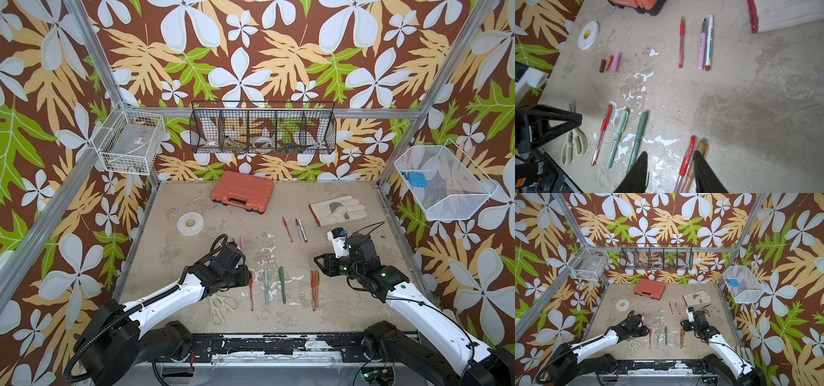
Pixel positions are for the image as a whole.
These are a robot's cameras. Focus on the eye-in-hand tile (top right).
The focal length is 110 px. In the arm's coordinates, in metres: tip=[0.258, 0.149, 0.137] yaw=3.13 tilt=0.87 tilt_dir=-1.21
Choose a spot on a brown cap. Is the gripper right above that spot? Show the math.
Brown cap: at (602, 65)
Where the gripper would land: (693, 146)
Error right in the picture ≈ -0.283 m
Error up in the picture ≈ 0.224 m
Picture right, in the arm's axes = (cos(yaw), sin(yaw)) = (cos(3.13), sin(3.13)) = (-1.000, 0.012)
Picture up, in the arm's axes = (-sin(yaw), cos(yaw)) = (-0.012, -1.000)
Move = error right * picture right + error up * picture up = -0.283 * (-1.000, 0.012) + 0.224 * (-0.012, -1.000) = (0.280, -0.227) m
Target = tip + move = (0.258, 0.149) + (0.280, -0.227) = (0.538, -0.078) m
Length of the move = sqrt(0.280^2 + (-0.227)^2) = 0.360 m
Lined up (within 0.02 m)? 0.360 >= 0.02, so no
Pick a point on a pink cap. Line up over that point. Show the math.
Pink cap: at (616, 62)
Where the gripper would land: (693, 146)
Error right in the picture ≈ -0.216 m
Error up in the picture ≈ 0.216 m
Picture right, in the arm's axes = (cos(yaw), sin(yaw)) = (cos(3.13), sin(3.13)) = (-1.000, 0.012)
Picture up, in the arm's axes = (-sin(yaw), cos(yaw)) = (-0.012, -1.000)
Move = error right * picture right + error up * picture up = -0.216 * (-1.000, 0.012) + 0.216 * (-0.012, -1.000) = (0.213, -0.219) m
Target = tip + move = (0.258, 0.149) + (0.213, -0.219) = (0.471, -0.070) m
Length of the move = sqrt(0.213^2 + (-0.219)^2) = 0.305 m
Already lined up (within 0.02 m)? 0.305 >= 0.02, so no
